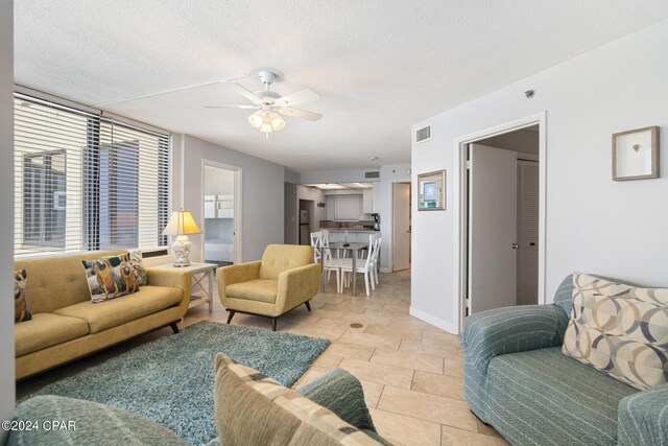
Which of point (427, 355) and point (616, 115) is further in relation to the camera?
point (427, 355)

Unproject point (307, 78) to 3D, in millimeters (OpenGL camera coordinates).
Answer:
(-241, 1304, -2574)

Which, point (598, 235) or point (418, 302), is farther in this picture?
point (418, 302)

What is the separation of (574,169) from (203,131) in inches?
173

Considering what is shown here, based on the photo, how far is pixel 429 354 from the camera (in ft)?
8.71

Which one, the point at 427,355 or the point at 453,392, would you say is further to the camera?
the point at 427,355

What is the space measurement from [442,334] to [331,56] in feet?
9.67

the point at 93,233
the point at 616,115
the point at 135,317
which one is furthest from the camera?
the point at 93,233

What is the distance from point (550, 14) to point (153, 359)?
380cm

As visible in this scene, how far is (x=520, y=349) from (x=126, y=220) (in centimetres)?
435

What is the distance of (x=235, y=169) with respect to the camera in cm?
555

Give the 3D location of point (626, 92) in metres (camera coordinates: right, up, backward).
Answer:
(1.91, 0.85, -1.86)

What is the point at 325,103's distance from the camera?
125 inches

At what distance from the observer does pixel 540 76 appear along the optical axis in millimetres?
2391

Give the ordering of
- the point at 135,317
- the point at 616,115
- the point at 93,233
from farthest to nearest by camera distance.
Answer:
the point at 93,233, the point at 135,317, the point at 616,115

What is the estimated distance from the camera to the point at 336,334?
3.07 meters

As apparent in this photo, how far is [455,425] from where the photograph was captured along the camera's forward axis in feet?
5.70

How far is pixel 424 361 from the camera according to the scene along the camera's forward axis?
8.25 feet

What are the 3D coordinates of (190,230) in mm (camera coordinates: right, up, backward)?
(-1841, -94, -3646)

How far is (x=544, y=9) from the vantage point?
170 centimetres

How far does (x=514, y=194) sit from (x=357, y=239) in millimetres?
4560

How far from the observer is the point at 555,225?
7.41 ft

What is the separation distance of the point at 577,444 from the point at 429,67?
2.51 m
